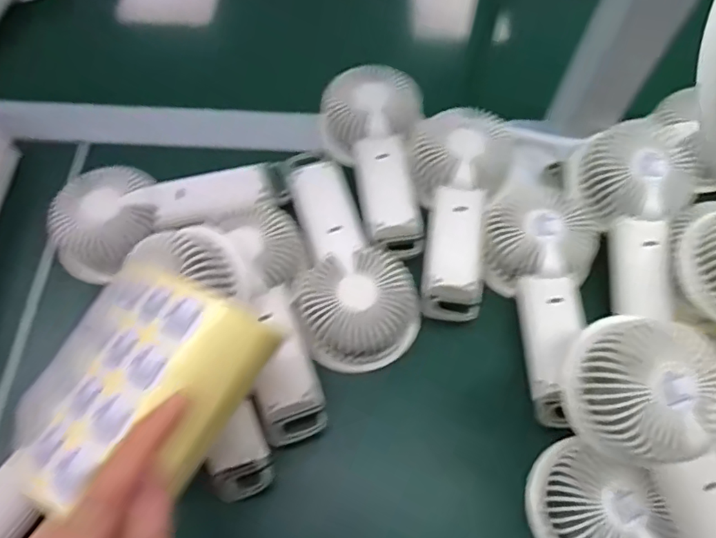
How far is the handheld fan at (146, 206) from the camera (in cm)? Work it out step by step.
Edges: (61, 262), (267, 164)
Physical size ≈ 18.8 cm
Size in the image = √((267 − 61)² + (262 − 164)²) = 228 px
Focal length ≈ 530 px
Distance = focal length × physical size / size in the image = 530 × 18.8 / 228 = 43.7 cm
